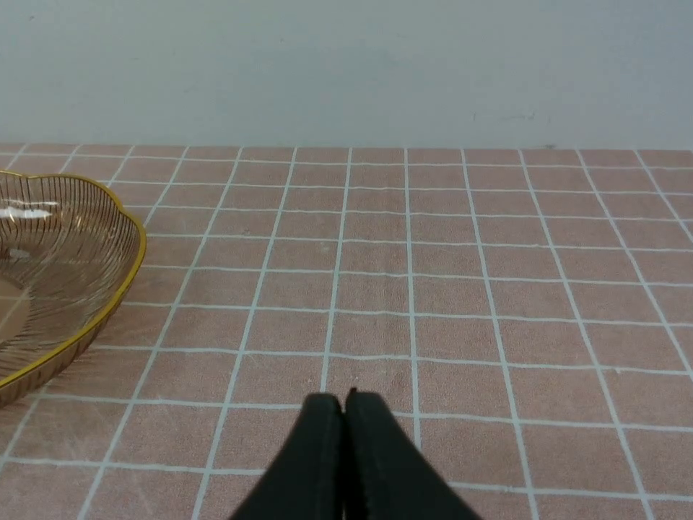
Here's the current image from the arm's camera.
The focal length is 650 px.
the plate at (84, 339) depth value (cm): 31.6
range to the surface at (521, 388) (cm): 33.1
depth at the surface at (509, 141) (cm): 56.3
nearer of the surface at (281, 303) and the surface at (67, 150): surface at (281, 303)
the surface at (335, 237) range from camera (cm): 45.4
